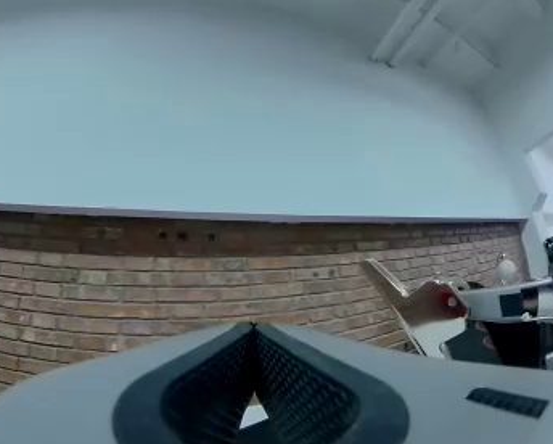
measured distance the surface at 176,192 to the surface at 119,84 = 65.9 centimeters
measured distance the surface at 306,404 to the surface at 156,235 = 98.5 centimeters
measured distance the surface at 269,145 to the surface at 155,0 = 145.7 centimeters
